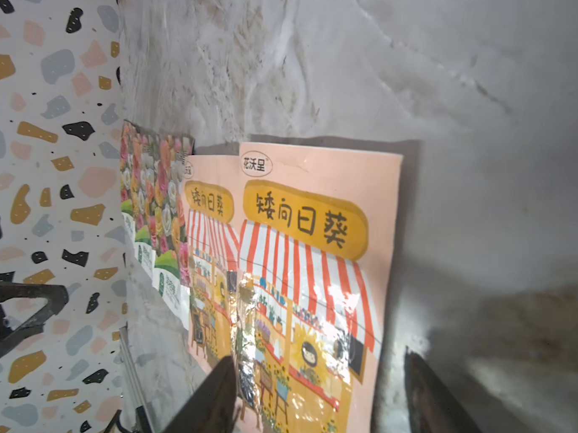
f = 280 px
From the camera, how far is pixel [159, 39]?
314 millimetres.
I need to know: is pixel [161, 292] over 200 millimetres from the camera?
Yes.
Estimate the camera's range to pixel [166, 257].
340 millimetres.
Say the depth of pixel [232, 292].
203 millimetres.
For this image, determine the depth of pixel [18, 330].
269 millimetres.
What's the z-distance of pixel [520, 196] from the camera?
68 millimetres.
